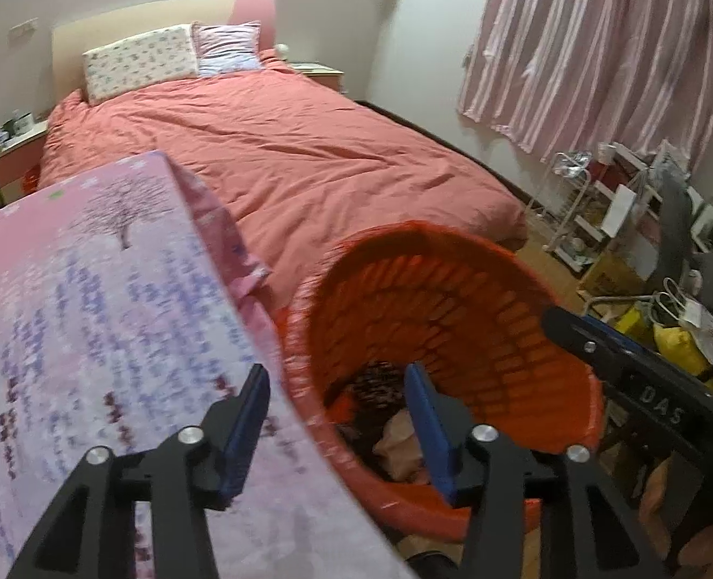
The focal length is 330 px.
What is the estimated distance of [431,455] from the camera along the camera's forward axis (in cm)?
8.3

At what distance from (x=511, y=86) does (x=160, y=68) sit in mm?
2257

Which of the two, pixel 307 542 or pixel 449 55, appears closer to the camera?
pixel 307 542

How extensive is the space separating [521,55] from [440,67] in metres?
0.754

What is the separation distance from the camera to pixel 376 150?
104.5 cm

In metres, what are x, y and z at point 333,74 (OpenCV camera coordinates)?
(-0.145, -1.582, 2.044)

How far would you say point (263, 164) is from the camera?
0.871 m

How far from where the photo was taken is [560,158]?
165.3cm

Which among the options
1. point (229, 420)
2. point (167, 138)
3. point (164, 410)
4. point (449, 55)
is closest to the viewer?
point (229, 420)

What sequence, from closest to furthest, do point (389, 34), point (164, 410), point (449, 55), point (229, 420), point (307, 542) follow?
1. point (229, 420)
2. point (307, 542)
3. point (164, 410)
4. point (449, 55)
5. point (389, 34)

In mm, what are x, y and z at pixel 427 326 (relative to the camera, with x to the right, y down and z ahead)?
(86, 45, 391)

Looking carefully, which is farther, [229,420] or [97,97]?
[97,97]

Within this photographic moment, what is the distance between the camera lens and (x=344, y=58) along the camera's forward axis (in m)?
2.365

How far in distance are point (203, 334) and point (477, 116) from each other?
2554 millimetres

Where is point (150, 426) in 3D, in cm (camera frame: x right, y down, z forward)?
(-10.7, 7.3, 13.7)

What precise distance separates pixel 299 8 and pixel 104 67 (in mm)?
1495

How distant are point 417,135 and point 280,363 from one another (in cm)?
131.0

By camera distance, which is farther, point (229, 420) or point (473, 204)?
point (473, 204)

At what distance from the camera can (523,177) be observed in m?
2.125

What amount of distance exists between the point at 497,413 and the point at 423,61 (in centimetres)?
283.8

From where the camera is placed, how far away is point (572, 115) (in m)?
1.516

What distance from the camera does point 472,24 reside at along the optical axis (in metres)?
1.772

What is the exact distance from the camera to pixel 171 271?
0.208 metres
